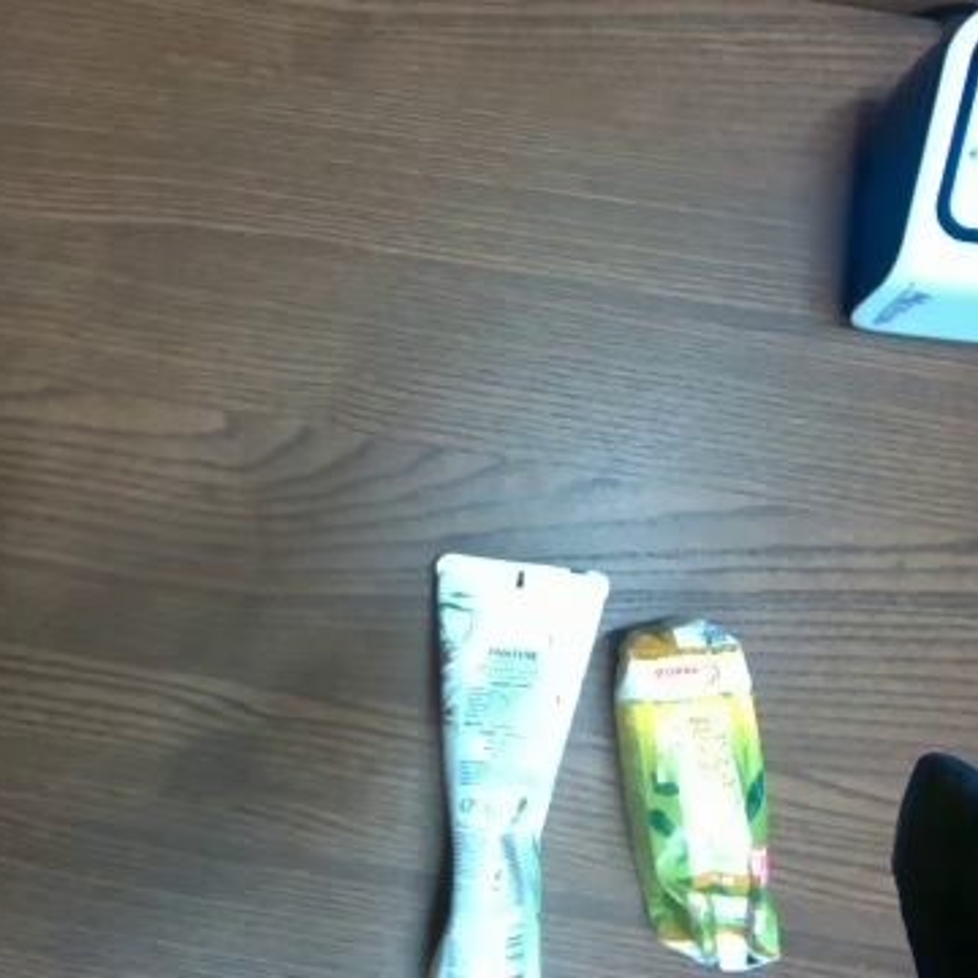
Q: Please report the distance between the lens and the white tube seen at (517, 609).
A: 39.3 cm
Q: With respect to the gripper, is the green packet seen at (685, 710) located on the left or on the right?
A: right
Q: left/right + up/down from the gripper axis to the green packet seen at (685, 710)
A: right 11.0 cm, down 17.1 cm
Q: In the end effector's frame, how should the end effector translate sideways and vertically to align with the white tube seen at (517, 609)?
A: right 4.2 cm, down 14.7 cm
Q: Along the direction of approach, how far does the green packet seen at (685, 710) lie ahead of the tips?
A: 22.0 cm
